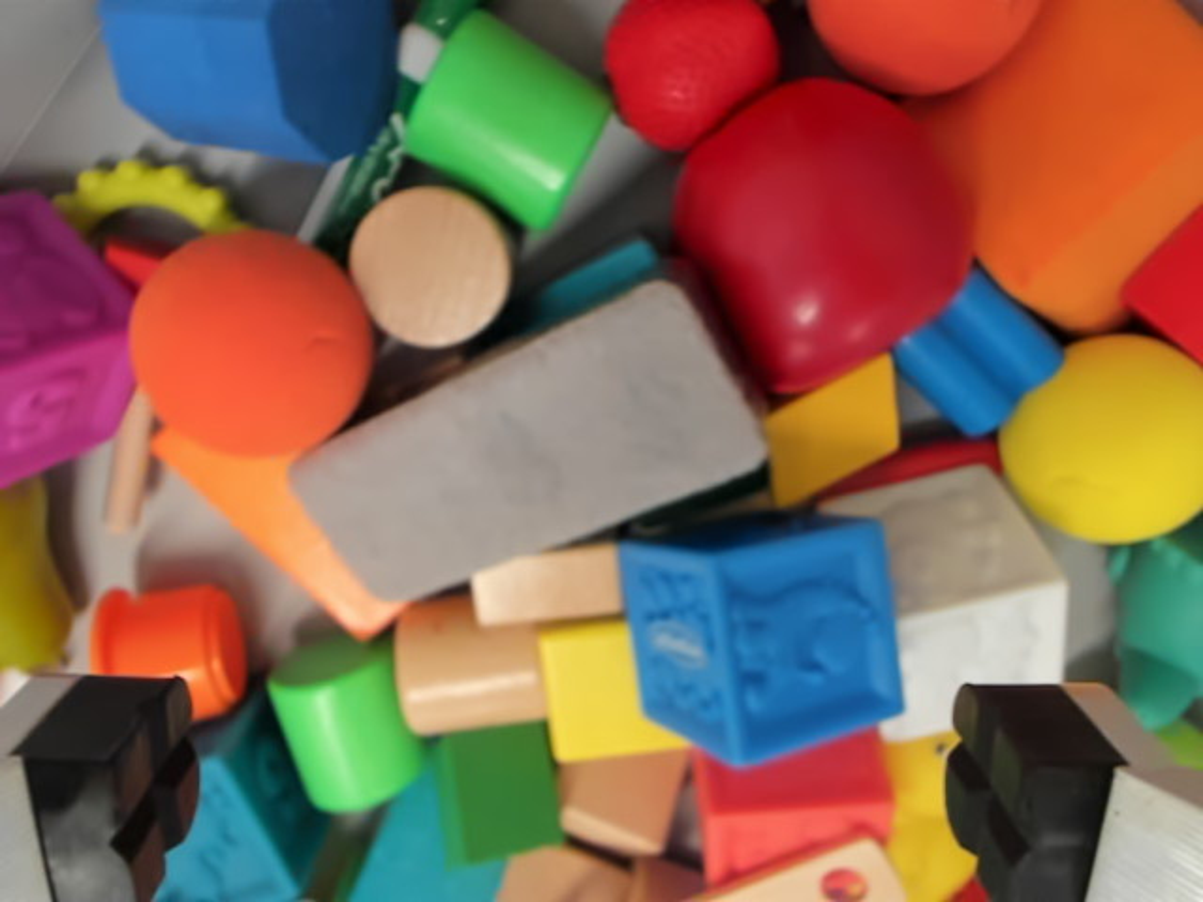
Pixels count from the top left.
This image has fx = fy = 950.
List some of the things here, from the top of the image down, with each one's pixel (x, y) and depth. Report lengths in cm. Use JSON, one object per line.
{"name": "green cylinder block", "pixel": [502, 117], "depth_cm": 25.2}
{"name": "green marker", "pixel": [373, 175], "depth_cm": 27.6}
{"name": "red plastic apple", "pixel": [822, 220], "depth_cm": 23.3}
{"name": "orange ball", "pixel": [243, 342], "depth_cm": 23.3}
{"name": "purple embossed cube", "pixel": [66, 378], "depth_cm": 25.5}
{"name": "gray felt eraser", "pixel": [628, 406], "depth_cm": 23.0}
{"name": "yellow cube", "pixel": [820, 438], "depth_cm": 27.8}
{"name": "yellow ball", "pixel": [1109, 450], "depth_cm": 26.7}
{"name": "green cylinder block", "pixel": [1158, 581], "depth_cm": 29.1}
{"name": "white cube", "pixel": [980, 596], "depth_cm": 26.4}
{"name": "blue embossed cube", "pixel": [760, 639], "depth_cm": 24.2}
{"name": "yellow cube", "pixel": [589, 669], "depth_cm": 29.3}
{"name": "green cylinder block", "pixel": [335, 701], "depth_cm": 29.8}
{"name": "blue embossed cube", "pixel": [254, 835], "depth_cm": 29.4}

